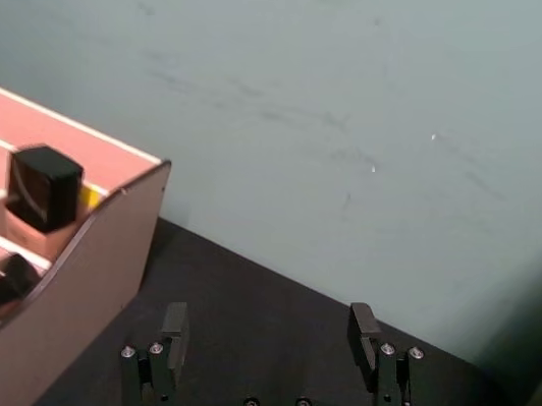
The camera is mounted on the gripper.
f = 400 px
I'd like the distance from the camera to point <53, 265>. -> 8.3 in
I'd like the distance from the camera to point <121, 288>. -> 12.6 in
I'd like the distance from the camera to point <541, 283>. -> 16.1 in
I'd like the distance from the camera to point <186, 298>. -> 15.0 in
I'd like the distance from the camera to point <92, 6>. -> 16.6 in
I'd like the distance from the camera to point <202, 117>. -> 17.1 in
